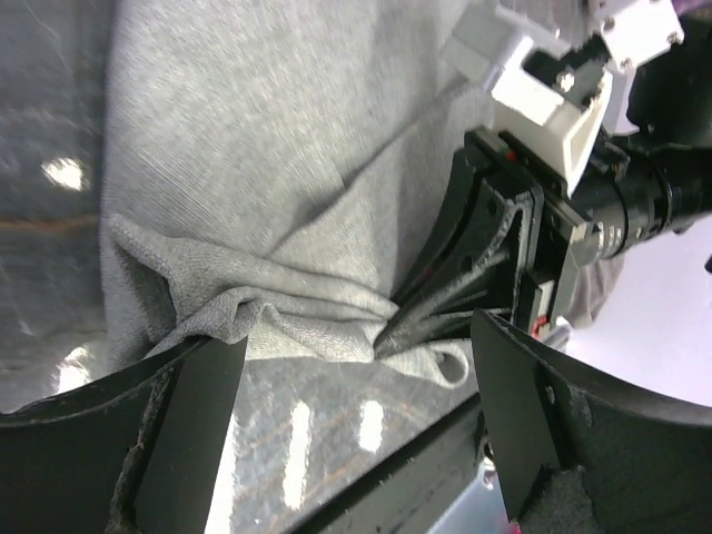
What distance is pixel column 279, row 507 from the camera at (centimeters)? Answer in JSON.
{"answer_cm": 24.3}

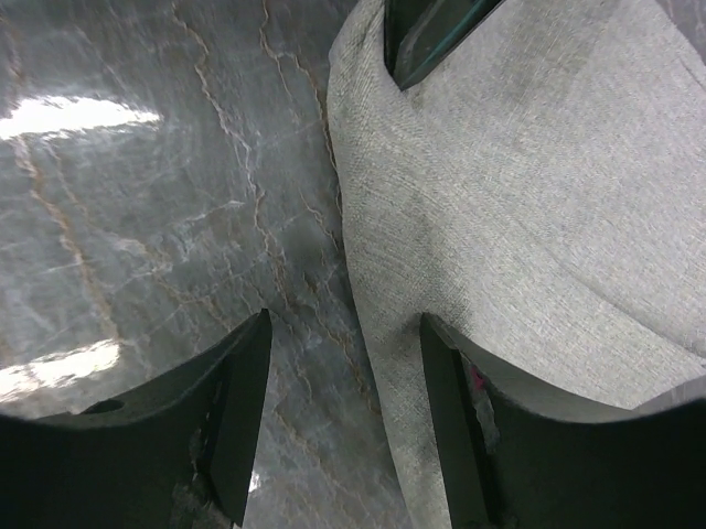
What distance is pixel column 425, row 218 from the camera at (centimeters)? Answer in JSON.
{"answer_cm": 16.5}

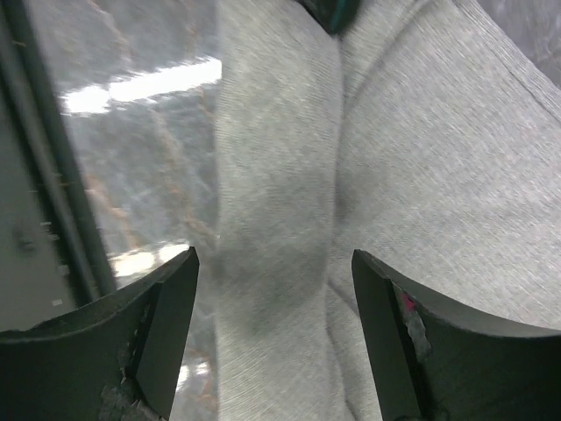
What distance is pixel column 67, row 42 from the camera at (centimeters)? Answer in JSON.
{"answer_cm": 15.5}

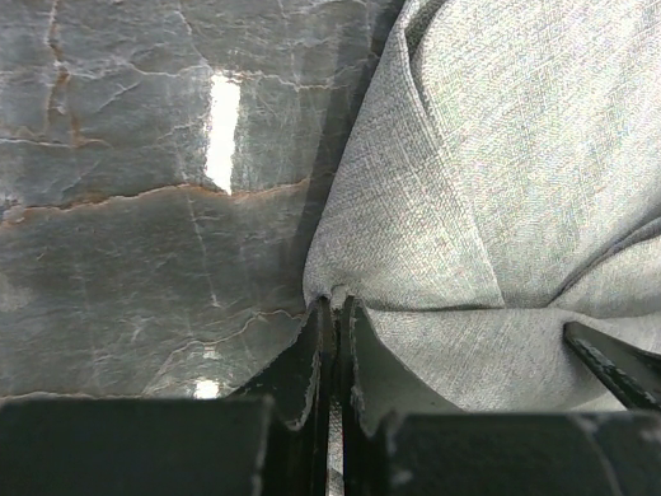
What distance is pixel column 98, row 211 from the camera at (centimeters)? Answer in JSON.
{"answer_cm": 11.3}

